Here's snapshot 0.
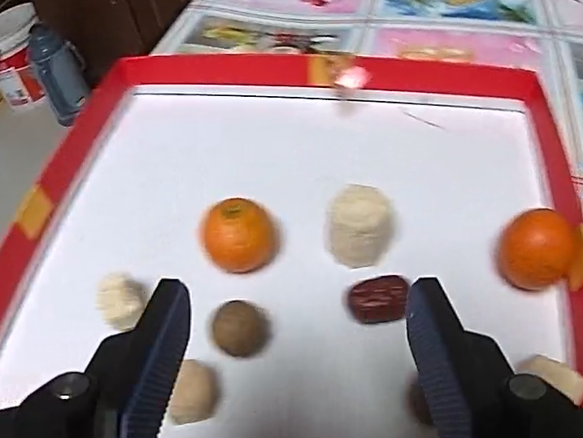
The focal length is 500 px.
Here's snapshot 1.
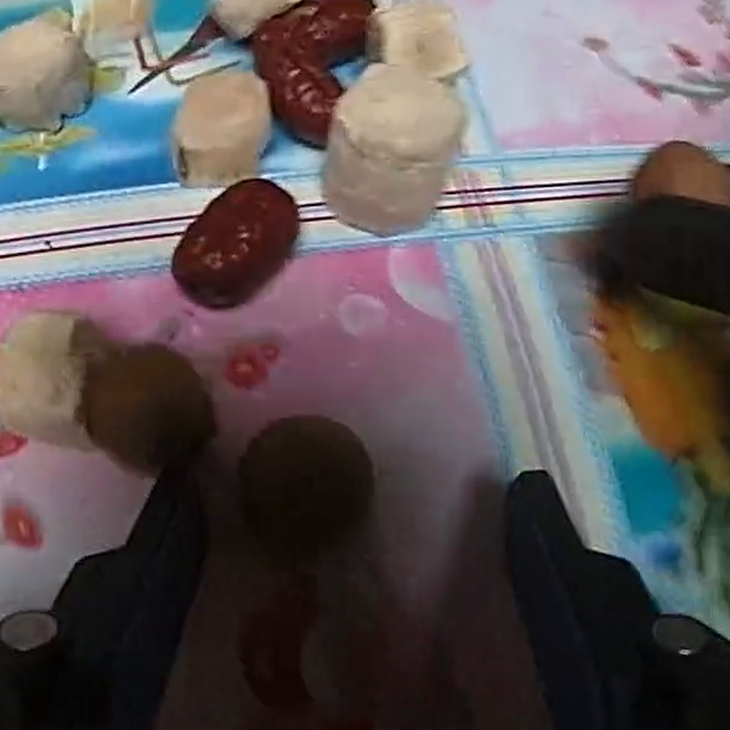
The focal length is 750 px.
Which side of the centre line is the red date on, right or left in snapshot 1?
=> Left
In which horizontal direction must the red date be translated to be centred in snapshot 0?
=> Left
